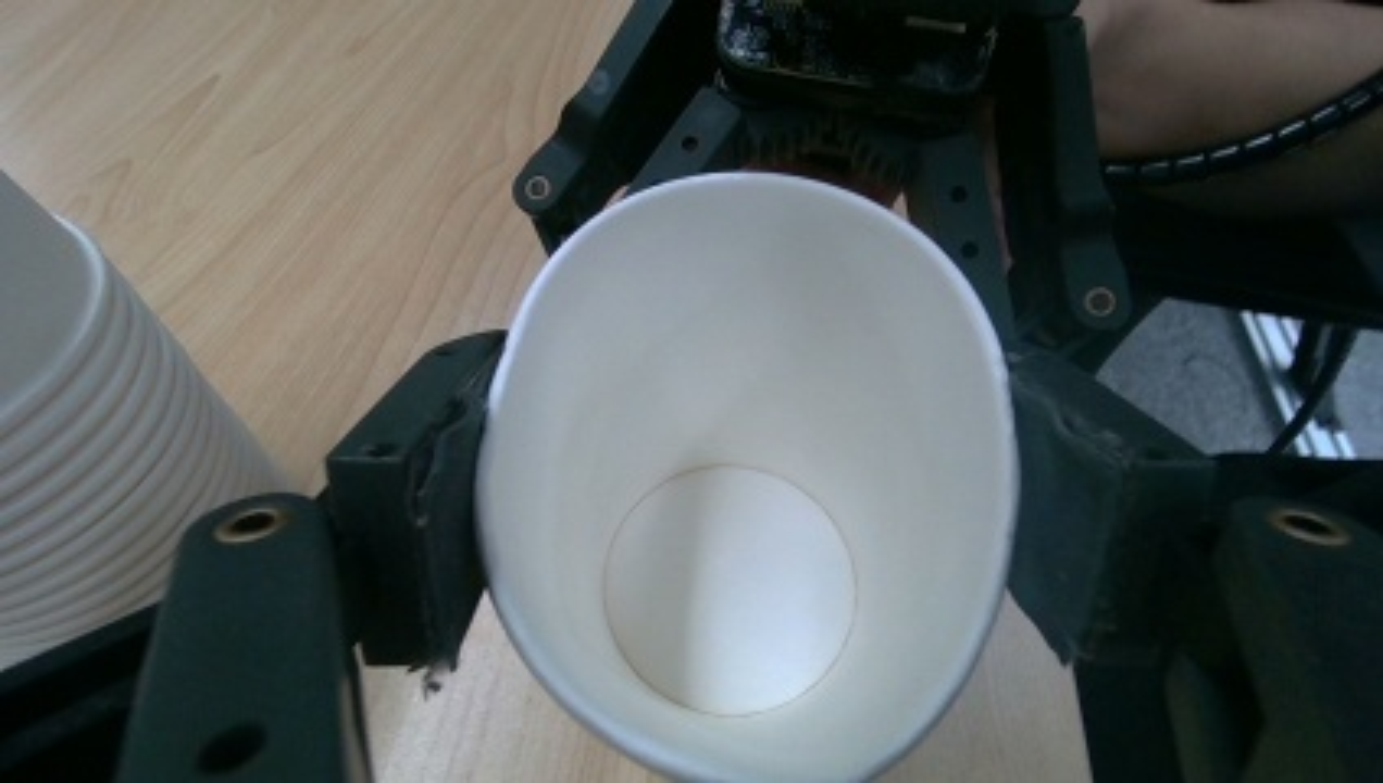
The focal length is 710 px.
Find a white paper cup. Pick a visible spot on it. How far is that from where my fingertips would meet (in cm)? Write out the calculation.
Where the fingertips would meet: pixel (751, 438), depth ≈ 11.4 cm
White paper cup: pixel (745, 484), depth ≈ 12.8 cm
Forward = object depth - fingertip depth = 12.8 - 11.4 = 1.4 cm
Right of the fingertips ≈ 0.0 cm
Down from the fingertips ≈ 0.9 cm
Straight-line distance = √(forward² + right² + down²) = √(1.4² + 0.0² + 0.9²) = 1.7 cm
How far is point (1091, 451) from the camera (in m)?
0.072
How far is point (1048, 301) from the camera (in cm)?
12.7
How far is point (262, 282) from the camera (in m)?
0.269
